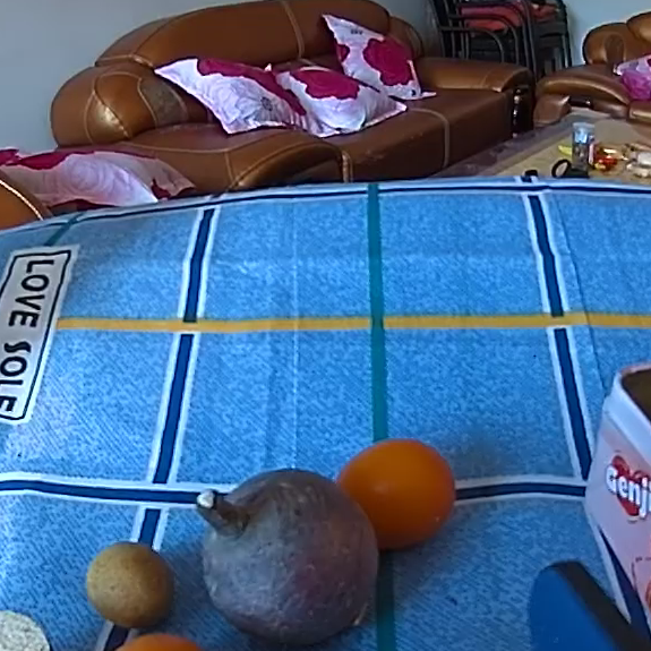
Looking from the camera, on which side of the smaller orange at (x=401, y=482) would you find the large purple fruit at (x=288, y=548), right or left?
left
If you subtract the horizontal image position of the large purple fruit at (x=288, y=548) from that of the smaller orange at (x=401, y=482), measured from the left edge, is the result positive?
yes
